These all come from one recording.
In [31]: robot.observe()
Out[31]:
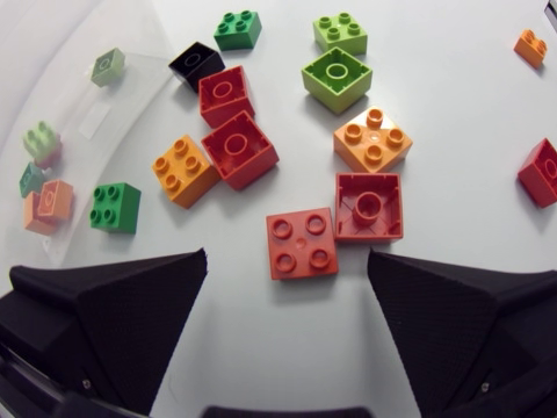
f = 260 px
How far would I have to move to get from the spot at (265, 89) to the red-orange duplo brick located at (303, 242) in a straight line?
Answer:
~4 inches
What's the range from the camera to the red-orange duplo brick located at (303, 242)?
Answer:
~5 inches
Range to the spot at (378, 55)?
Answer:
~6 inches
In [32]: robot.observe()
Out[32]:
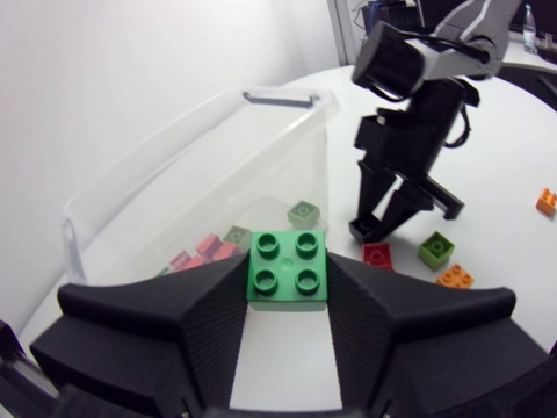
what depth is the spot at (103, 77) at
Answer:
~17 inches
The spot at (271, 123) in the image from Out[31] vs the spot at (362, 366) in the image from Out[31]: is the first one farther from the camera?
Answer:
yes
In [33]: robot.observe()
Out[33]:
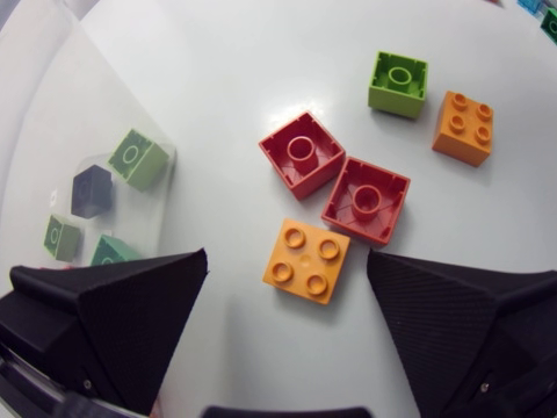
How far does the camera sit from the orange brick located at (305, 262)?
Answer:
~4 inches
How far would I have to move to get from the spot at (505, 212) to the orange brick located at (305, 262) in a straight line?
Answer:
~5 inches
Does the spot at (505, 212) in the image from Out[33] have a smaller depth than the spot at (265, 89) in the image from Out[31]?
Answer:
yes
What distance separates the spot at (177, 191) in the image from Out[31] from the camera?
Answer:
~6 inches
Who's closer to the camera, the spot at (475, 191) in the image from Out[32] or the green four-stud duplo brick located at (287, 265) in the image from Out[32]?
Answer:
the green four-stud duplo brick located at (287, 265) in the image from Out[32]
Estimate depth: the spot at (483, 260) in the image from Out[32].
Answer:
~9 inches
